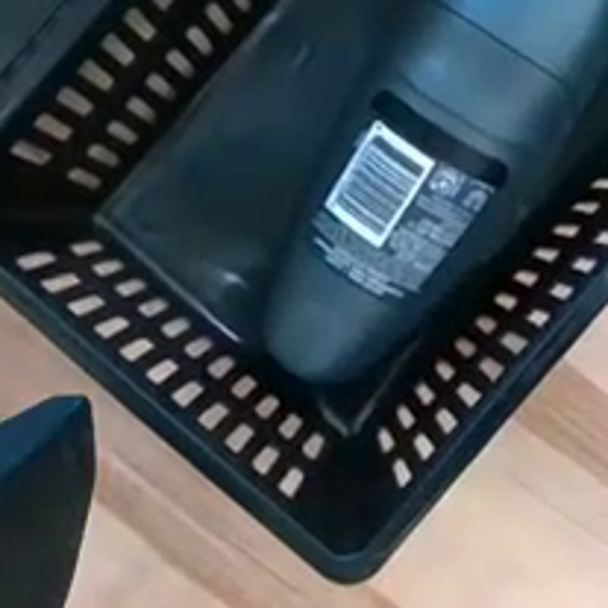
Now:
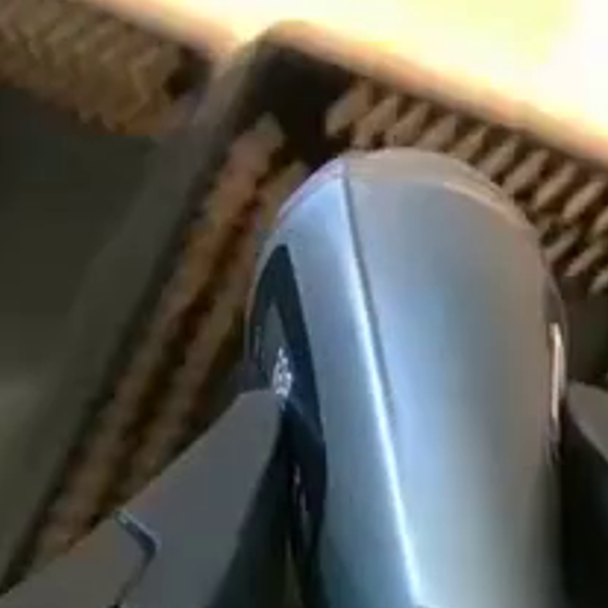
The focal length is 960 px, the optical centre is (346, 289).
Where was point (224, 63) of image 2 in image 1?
out of view
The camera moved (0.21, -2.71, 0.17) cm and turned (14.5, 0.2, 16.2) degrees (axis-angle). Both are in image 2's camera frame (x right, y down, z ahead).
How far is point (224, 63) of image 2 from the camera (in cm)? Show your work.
Same point in image 1: out of view, so can't triangulate
Estimated depth ≈ 21.1 cm
